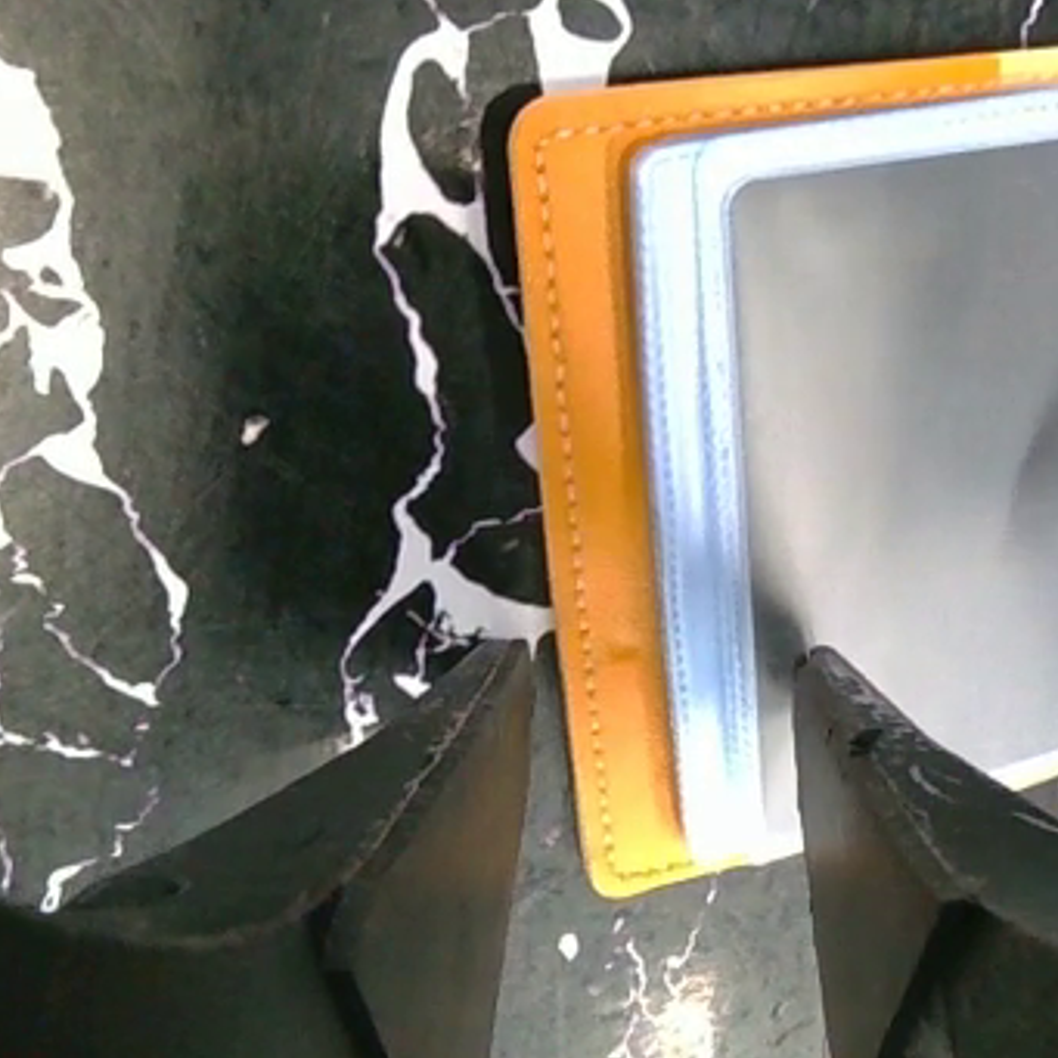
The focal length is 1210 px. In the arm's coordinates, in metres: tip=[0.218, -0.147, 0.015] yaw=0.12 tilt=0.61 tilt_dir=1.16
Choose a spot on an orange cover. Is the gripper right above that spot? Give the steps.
Orange cover: at (575, 141)
Going straight down, the gripper lands at: (653, 670)
Gap right in the picture ≈ -0.009 m
Gap up in the picture ≈ 0.062 m
Picture right, in the arm's axes = (cos(yaw), sin(yaw)) = (cos(0.12), sin(0.12)) = (0.993, 0.120)
Picture up, in the arm's axes = (-sin(yaw), cos(yaw)) = (-0.120, 0.993)
Move = gap right * picture right + gap up * picture up = -0.009 * (0.993, 0.120) + 0.062 * (-0.120, 0.993) = (-0.016, 0.060) m
Target = tip + move = (0.218, -0.147) + (-0.016, 0.060) = (0.202, -0.087) m
Length of the move = sqrt((-0.016)^2 + 0.060^2) = 0.062 m
Lined up (within 0.02 m)? 0.062 >= 0.02, so no
